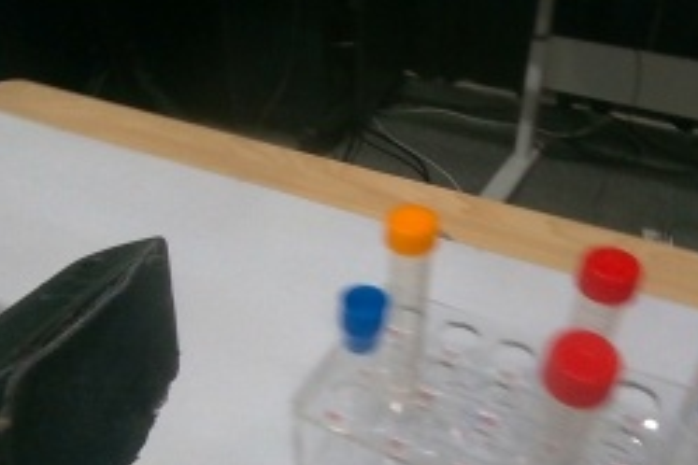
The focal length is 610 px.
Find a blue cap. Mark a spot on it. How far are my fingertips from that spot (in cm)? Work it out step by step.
Where the fingertips would meet: at (456, 272), depth ≈ 11.2 cm
Blue cap: at (365, 301), depth ≈ 19.8 cm
Ahead = object depth - fingertip depth = 19.8 - 11.2 = 8.6 cm
Right of the fingertips ≈ -2.2 cm
Down from the fingertips ≈ 1.5 cm
Straight-line distance = sqrt(ahead^2 + right^2 + down^2) = sqrt(8.6^2 + (-2.2)^2 + 1.5^2) = 9.0 cm
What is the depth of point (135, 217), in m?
0.440
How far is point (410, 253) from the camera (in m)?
0.230
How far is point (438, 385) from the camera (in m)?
0.235
